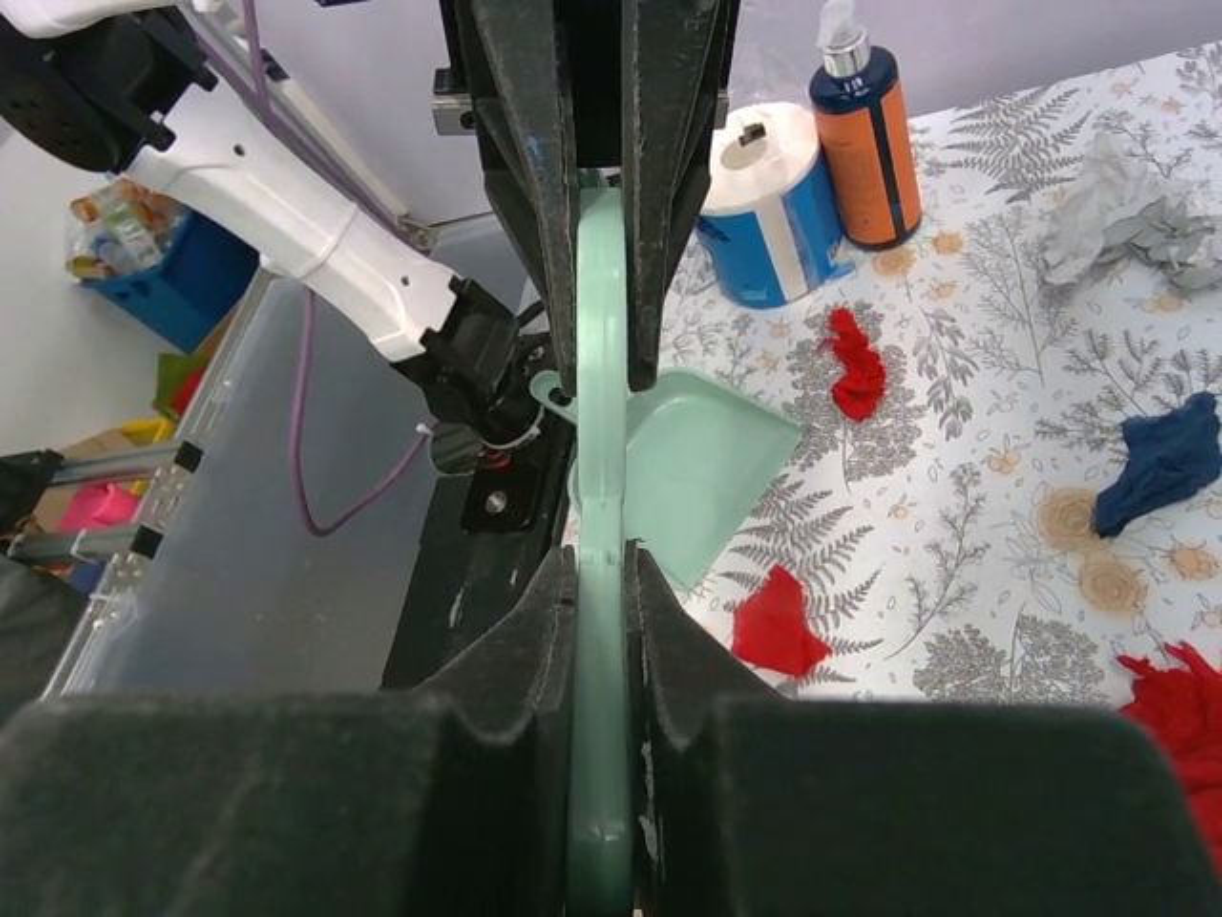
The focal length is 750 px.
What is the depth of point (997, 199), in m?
0.547
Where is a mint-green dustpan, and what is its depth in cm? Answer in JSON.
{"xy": [711, 447], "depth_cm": 55.0}
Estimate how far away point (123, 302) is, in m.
2.131
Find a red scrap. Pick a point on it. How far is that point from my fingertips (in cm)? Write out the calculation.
Where the fingertips would meet: pixel (604, 563), depth ≈ 14.9 cm
Red scrap: pixel (774, 639), depth ≈ 45.3 cm
Forward = object depth - fingertip depth = 45.3 - 14.9 = 30.4 cm
Right of the fingertips ≈ 10.0 cm
Down from the fingertips ≈ 8.5 cm
Total distance = √(forward² + right² + down²) = √(30.4² + 10.0² + 8.5²) = 33.1 cm
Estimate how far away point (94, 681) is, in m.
0.746
